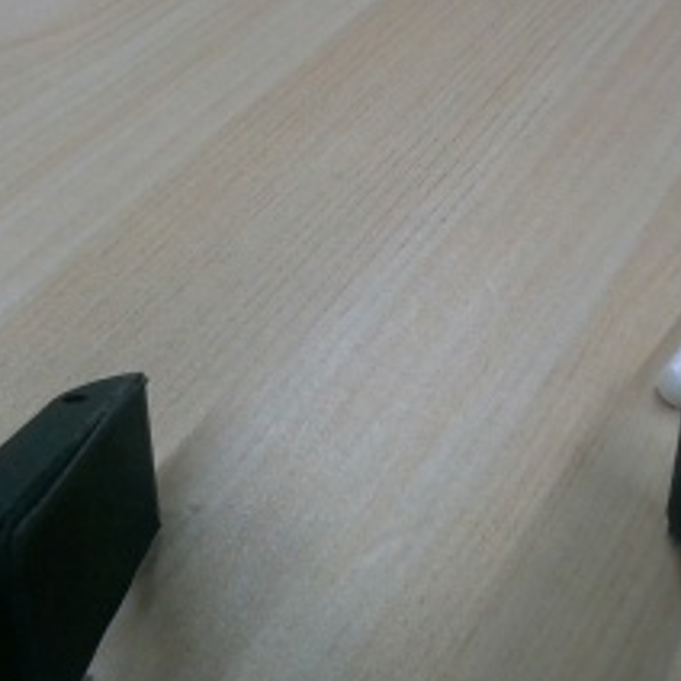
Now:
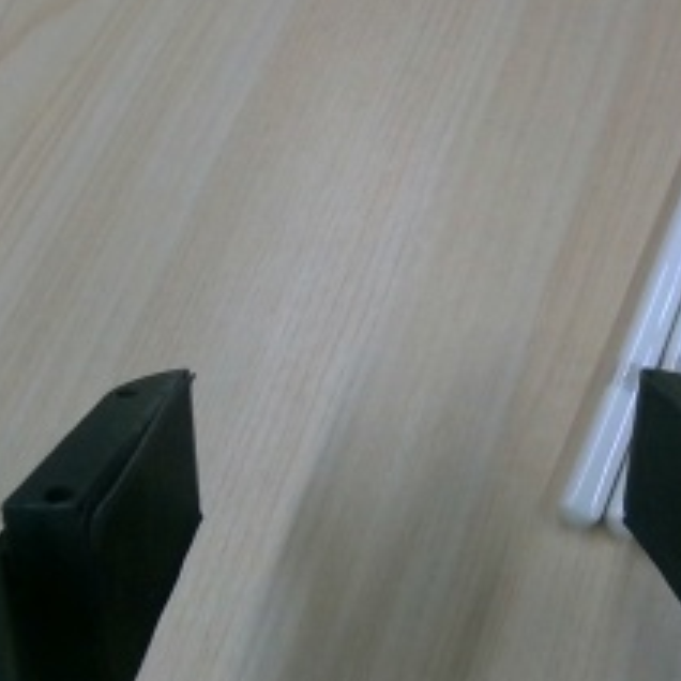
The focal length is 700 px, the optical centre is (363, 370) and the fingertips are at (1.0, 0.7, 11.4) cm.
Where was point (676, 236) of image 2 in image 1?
out of view
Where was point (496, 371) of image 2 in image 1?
[604, 245]
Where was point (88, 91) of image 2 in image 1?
out of view
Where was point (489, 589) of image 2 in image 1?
[553, 461]
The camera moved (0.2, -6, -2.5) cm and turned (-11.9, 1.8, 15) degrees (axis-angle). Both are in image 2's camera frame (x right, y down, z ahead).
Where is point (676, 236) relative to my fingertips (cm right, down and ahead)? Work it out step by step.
Same point in image 1: out of view, so can't triangulate
Estimated depth: about 15.2 cm
Right of the camera = (x - centre x) * depth / focal length = (676 - 363) * 15.2 / 700 = 6.8 cm
Down from the camera = (y - centre y) * depth / focal length = (236 - 370) * 15.2 / 700 = -2.9 cm
From the fingertips = (right, down, depth) - fingertips = (6.8, -2.9, 15.2) - (1.0, 0.7, 11.4) = (5.8, -3.6, 3.8) cm
Between the fingers? no
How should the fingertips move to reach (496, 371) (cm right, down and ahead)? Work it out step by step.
Same point in image 1: (604, 245)
Lens distortion: small
Without the rotation = (604, 245) rotated by (11.9, -1.8, -15) degrees = (533, 30)
Disparity in y = 30 - 371 = -341 px
Pixels from centre = 30 - 370 = -340 px
Depth = (focal length * move down - pixels from centre * move ahead) / disparity = (700 * (-6) - (-340) * (-2.5)) / (-341) = (-4200 - 850) / (-341) = -5050 / (-341) = 14.8 cm
Right of the camera = (x - centre x) * depth / focal length = (496 - 363) * 14.8 / 700 = 2.8 cm
Down from the camera = (y - centre y) * depth / focal length = (371 - 370) * 14.8 / 700 = 0.0 cm
From the fingertips = (right, down, depth) - fingertips = (2.8, 0.0, 14.8) - (1.0, 0.7, 11.4) = (1.8, -0.7, 3.4) cm
Between the fingers? no
